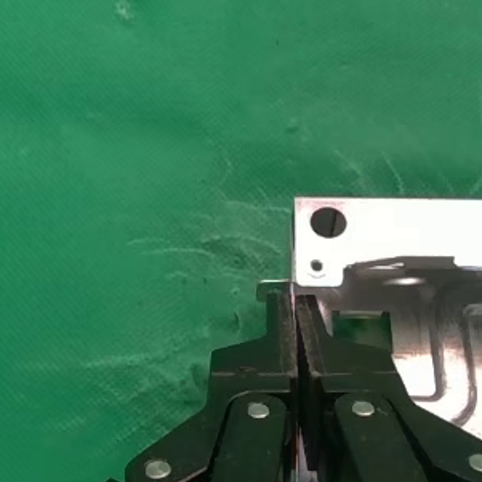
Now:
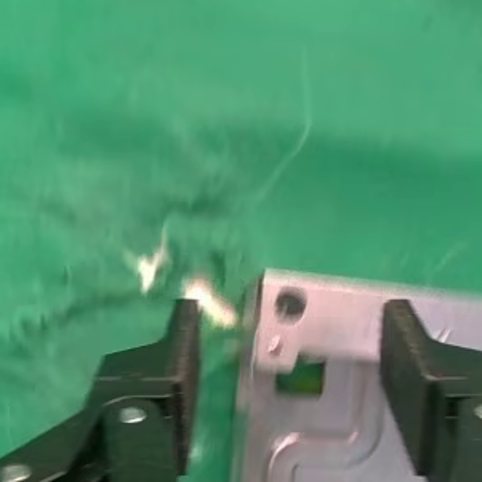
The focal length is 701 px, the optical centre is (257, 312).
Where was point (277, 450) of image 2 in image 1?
out of view
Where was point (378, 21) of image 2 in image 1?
out of view
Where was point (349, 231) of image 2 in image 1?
out of view
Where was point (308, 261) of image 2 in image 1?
out of view
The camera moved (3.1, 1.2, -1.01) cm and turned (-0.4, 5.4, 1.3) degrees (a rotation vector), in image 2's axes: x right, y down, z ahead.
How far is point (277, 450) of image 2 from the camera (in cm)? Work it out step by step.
Match in image 1: out of view, so can't triangulate
Depth by eye: about 20.8 cm
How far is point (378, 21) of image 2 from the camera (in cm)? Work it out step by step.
Match in image 1: out of view, so can't triangulate
Depth by eye: about 22.9 cm
